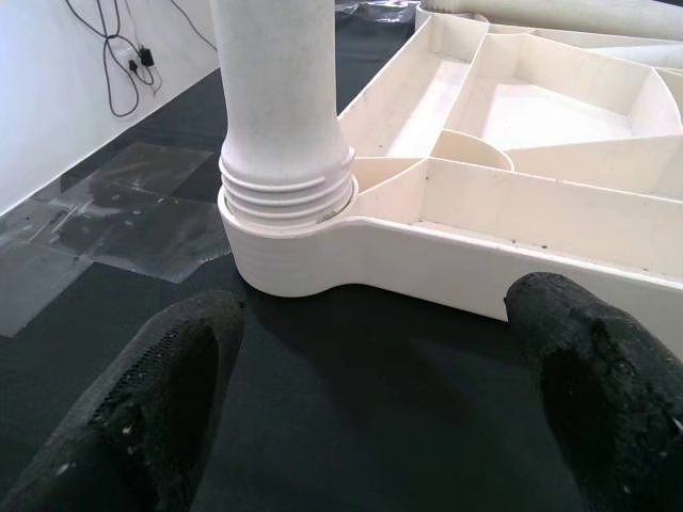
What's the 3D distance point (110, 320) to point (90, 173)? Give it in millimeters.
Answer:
138 millimeters
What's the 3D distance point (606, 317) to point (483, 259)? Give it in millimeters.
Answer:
93 millimeters
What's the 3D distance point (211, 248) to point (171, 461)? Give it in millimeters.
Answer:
166 millimeters
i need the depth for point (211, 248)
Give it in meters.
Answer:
0.221 meters
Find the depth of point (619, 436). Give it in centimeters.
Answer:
6.2 centimeters
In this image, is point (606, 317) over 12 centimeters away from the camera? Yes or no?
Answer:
no
